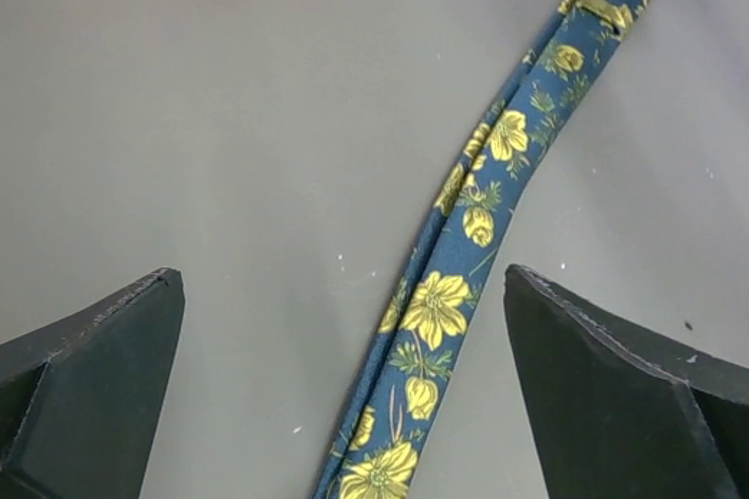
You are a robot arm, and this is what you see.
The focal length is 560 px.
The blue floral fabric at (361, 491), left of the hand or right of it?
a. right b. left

a

